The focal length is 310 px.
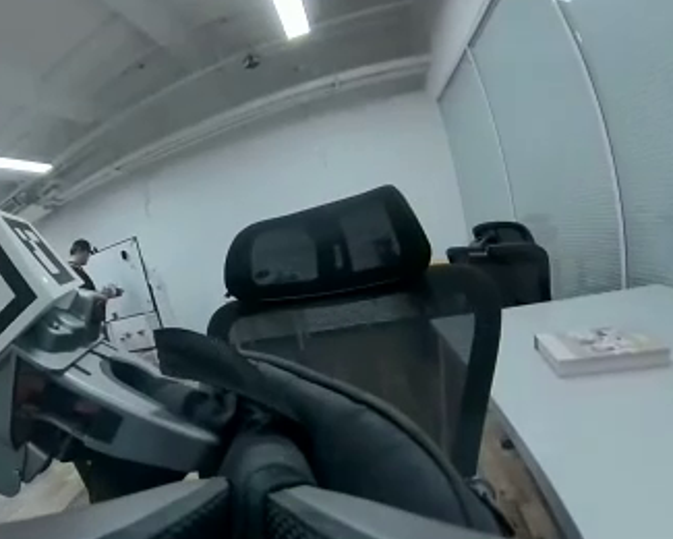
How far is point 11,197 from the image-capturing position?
9.106 feet

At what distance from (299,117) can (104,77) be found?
6.920 feet

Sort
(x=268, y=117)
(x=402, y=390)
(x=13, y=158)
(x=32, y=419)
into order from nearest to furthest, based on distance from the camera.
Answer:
(x=32, y=419), (x=402, y=390), (x=13, y=158), (x=268, y=117)

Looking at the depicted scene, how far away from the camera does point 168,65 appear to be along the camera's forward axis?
284.0 centimetres

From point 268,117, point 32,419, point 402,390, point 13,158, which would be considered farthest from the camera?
point 268,117

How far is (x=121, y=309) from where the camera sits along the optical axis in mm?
2930

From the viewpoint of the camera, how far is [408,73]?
3.058 meters

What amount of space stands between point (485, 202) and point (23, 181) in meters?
5.195

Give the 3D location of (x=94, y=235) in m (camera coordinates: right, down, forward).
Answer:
(-3.292, -0.625, 3.554)

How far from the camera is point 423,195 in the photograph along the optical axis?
3.271m

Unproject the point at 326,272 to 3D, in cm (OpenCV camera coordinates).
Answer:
(-1.7, 0.5, 54.4)

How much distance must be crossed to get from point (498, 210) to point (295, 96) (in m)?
2.096

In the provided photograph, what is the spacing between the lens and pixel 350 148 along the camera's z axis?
3.340 metres

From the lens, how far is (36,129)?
2.505 metres

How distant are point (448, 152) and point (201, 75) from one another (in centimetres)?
247.1

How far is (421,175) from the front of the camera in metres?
3.276

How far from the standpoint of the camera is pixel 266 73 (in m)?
3.071

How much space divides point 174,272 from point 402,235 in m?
3.616

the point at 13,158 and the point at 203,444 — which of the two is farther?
the point at 13,158

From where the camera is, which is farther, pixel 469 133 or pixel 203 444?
pixel 469 133

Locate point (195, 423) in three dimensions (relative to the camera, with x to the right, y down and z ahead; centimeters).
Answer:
(-7.5, 8.5, 14.6)

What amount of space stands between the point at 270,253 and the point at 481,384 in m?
0.404

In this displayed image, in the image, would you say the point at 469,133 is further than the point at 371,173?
No
